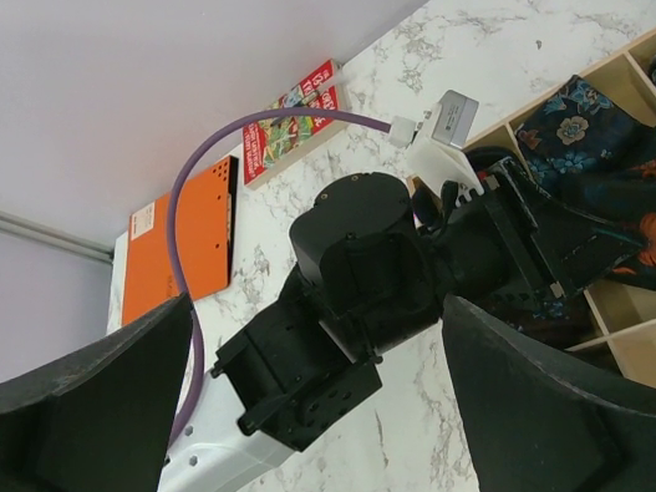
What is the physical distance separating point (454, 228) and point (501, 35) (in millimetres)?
347

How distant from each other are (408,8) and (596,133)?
15.64 inches

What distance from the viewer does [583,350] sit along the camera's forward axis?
0.365m

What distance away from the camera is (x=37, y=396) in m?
0.076

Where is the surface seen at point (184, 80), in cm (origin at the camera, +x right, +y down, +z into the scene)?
(-21.6, -25.0, 72.6)

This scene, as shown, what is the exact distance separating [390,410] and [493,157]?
0.269 meters

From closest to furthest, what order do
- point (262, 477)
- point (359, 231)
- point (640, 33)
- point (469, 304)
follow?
1. point (469, 304)
2. point (359, 231)
3. point (640, 33)
4. point (262, 477)

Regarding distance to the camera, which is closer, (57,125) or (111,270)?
(57,125)

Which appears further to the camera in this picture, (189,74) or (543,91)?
(189,74)

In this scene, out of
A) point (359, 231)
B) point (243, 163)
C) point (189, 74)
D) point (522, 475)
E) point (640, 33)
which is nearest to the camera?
point (522, 475)

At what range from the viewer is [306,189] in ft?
2.275

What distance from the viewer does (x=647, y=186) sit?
0.333m

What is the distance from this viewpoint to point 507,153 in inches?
17.03

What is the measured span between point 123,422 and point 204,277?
0.687 meters

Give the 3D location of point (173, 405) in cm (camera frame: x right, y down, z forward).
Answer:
(-4.2, 4.3, 13.2)

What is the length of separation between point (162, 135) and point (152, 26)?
21.0 cm

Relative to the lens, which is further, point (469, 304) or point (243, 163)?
point (243, 163)

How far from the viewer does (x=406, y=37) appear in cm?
66.0

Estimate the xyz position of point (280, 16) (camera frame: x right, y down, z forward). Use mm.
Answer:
(-65, -314, 660)

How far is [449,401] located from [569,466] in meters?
0.412

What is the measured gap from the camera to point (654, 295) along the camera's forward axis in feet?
1.250

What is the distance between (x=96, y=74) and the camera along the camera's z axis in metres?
0.692

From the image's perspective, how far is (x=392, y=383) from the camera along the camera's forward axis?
1.667 feet
